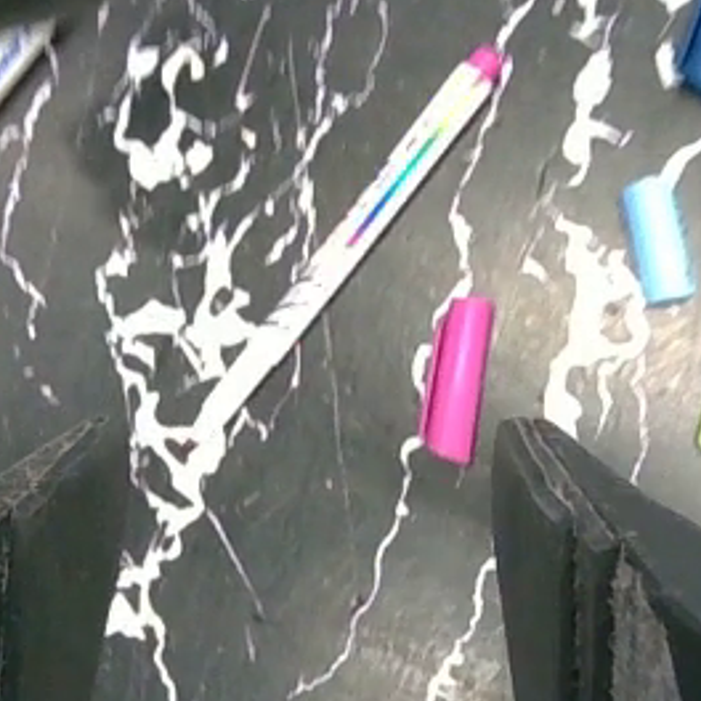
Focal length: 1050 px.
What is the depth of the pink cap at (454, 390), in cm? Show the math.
Actual size ≈ 4.1 cm
Edge pixels: (445, 458), (467, 298)
Size in the image = sqrt((467 - 445)^2 + (458 - 298)^2) = 162 px
Depth = focal length * actual size / size in the image = 1050 * 4.1 / 162 = 26.6 cm
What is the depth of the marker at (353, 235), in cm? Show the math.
Actual size ≈ 13.2 cm
Edge pixels: (195, 437), (497, 53)
Size in the image = sqrt((497 - 195)^2 + (437 - 53)^2) = 489 px
Depth = focal length * actual size / size in the image = 1050 * 13.2 / 489 = 28.3 cm
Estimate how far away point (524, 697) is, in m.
0.13
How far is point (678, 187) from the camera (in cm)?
26.6
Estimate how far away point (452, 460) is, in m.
0.27
